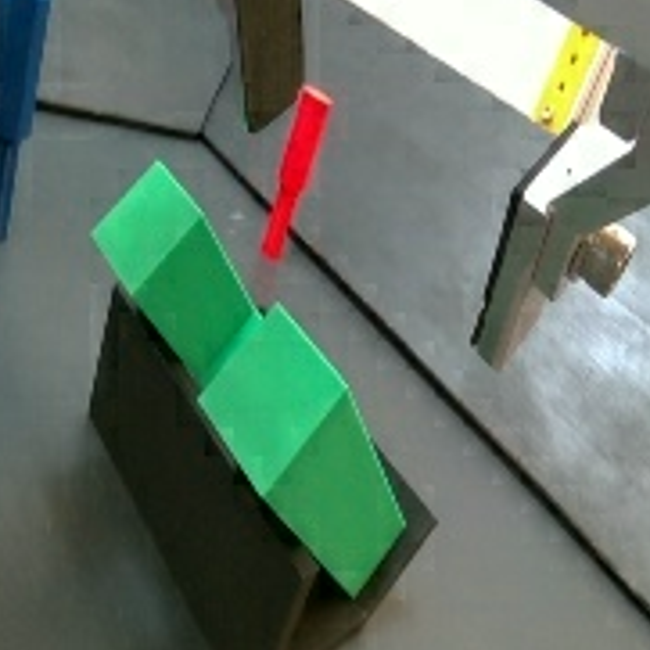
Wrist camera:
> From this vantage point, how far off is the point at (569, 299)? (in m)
The point at (569, 299) sits about 0.396 m away.
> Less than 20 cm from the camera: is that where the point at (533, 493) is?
no
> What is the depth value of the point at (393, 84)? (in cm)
I'd estimate 52.6 cm.
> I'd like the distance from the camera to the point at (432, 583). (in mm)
I'd estimate 258 mm.
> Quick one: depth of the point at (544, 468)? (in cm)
That's 35.2 cm.
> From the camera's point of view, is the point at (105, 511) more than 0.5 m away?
no
